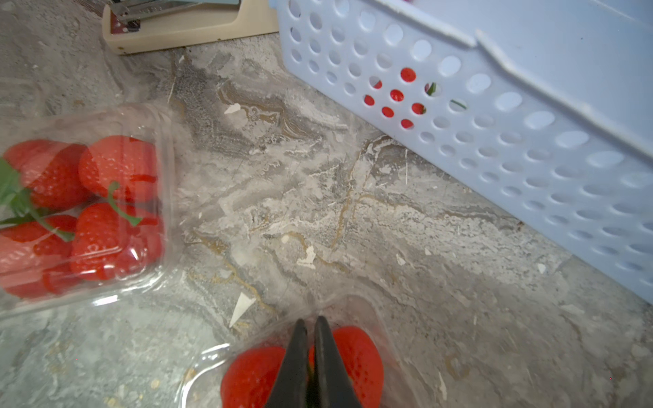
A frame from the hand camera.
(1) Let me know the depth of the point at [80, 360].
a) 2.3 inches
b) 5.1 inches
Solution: b)
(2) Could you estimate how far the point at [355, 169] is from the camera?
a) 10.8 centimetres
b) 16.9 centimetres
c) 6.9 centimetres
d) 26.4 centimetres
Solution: b)
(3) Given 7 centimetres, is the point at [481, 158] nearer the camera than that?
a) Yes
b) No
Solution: b)
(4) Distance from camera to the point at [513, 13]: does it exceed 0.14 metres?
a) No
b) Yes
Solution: b)
